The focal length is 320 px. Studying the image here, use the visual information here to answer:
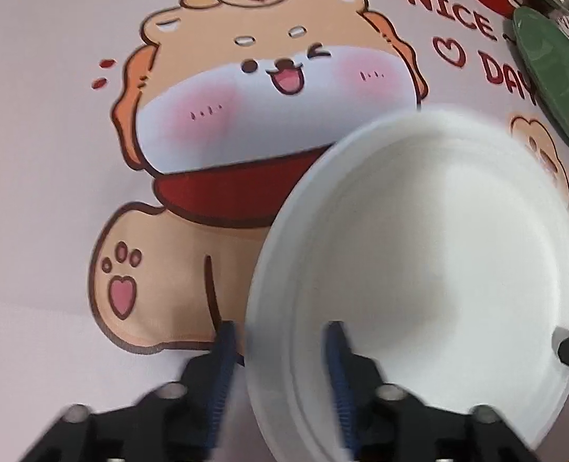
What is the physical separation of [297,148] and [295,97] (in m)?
0.030

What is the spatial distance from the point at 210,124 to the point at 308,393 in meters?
0.132

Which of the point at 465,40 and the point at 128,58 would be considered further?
the point at 465,40

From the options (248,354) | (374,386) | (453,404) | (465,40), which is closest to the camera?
(374,386)

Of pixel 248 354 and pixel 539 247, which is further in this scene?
pixel 539 247

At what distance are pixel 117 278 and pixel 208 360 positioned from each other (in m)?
0.070

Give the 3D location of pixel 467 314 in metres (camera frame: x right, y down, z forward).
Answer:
(0.099, 0.044, 0.150)

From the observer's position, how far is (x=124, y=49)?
148 mm

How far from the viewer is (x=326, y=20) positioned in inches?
6.70

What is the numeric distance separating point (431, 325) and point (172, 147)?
15.4 cm

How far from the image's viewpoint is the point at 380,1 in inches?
7.14

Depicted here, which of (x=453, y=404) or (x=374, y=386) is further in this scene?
(x=453, y=404)

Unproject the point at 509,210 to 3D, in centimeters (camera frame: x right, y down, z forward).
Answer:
(13.3, -1.4, 15.8)

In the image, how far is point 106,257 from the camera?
13.2 cm

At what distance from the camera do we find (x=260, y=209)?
0.146 meters

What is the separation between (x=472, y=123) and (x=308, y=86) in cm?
9.2

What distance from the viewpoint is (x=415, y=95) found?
170mm

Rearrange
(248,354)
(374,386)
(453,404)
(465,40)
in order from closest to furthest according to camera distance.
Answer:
1. (374,386)
2. (248,354)
3. (453,404)
4. (465,40)

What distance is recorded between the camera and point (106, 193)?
136 mm

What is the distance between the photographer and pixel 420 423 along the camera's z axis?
6.1 cm

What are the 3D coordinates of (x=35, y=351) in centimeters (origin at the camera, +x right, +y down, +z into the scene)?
(-12.5, 5.9, 11.9)

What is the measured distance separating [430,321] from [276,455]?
0.097m

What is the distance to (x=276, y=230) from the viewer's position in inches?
5.02
